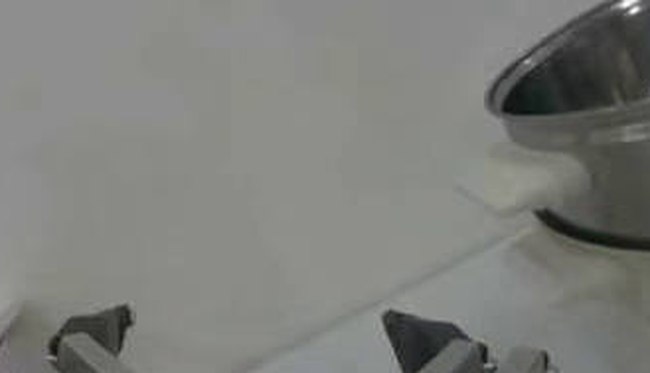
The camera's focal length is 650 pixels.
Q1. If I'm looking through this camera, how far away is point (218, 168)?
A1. 69.4 centimetres

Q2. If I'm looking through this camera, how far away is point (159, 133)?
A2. 67.7 centimetres

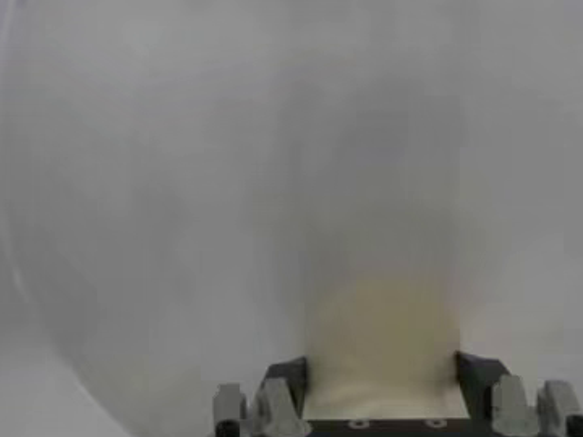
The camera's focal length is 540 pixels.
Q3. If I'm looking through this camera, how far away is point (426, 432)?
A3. 15.2 centimetres

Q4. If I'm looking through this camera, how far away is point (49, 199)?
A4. 22.9 centimetres

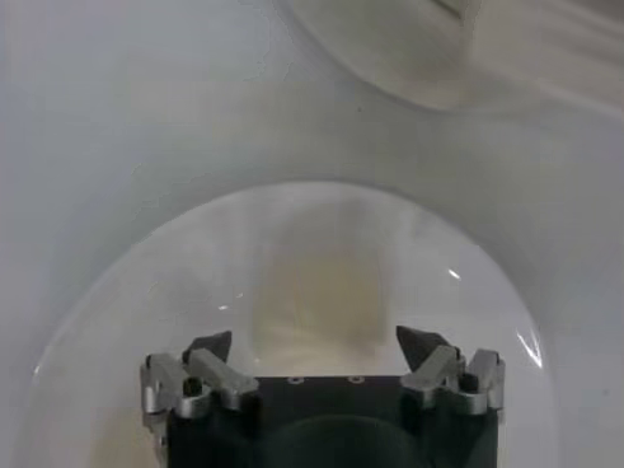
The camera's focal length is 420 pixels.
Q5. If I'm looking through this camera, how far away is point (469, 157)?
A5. 28.8 centimetres

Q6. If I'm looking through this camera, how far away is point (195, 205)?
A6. 24.3 centimetres

